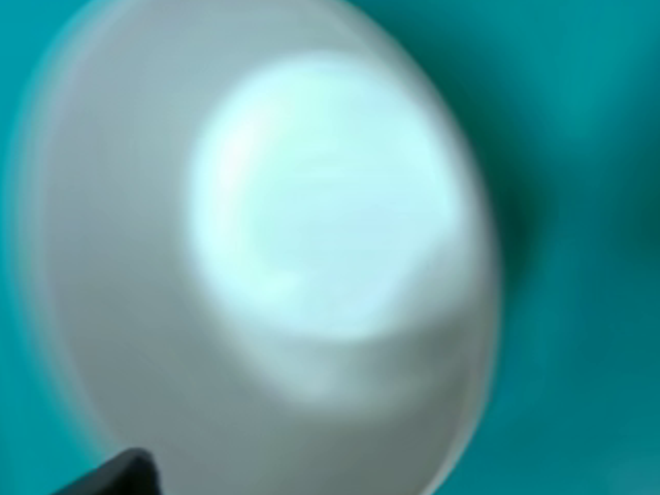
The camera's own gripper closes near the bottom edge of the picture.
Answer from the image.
How do I get my jaws over to the bowl near <262, 246>? Need all three directions.
(a) right by 0.040 m, up by 0.000 m, forward by 0.080 m
(b) left by 0.040 m, up by 0.000 m, forward by 0.080 m
b
